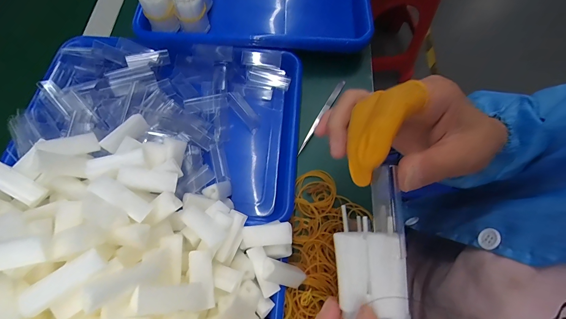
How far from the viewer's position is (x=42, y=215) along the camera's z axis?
0.697 feet

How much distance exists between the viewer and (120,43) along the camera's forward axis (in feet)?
1.294

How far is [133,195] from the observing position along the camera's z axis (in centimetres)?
21.7

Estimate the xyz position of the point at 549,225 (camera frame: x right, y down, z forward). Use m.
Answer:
(0.211, 0.052, 0.229)

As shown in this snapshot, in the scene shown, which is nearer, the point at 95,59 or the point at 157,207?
the point at 157,207

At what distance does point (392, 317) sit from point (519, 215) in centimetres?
18.8

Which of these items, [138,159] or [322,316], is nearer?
[322,316]

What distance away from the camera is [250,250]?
10.40 inches

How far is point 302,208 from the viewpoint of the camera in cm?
32.9

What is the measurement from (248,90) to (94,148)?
0.193 m

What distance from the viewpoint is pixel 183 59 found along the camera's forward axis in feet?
1.289

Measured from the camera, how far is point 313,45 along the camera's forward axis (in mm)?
409

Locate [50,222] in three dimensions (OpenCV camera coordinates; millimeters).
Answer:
(-177, 48, 210)

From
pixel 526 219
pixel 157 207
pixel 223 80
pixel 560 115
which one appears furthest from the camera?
pixel 223 80

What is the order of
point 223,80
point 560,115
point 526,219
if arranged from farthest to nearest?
point 223,80, point 560,115, point 526,219

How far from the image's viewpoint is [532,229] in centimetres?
24.1

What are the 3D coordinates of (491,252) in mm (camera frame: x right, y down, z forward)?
(191, 85, 264)

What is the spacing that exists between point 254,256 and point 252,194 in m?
0.099

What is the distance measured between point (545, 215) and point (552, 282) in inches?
2.08

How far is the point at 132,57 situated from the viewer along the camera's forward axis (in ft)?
1.232

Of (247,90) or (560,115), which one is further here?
(247,90)

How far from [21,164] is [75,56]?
0.215 metres

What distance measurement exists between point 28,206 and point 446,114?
31.3cm
